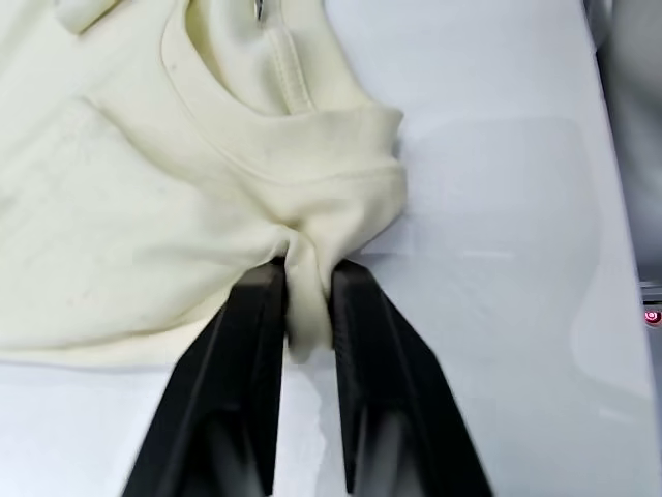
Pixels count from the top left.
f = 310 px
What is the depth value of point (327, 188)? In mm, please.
91

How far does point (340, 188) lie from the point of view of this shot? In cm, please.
9.0

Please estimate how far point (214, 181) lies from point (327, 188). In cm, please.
4.1

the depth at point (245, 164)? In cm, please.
10.2

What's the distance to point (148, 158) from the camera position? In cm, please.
12.0

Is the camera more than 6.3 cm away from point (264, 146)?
yes

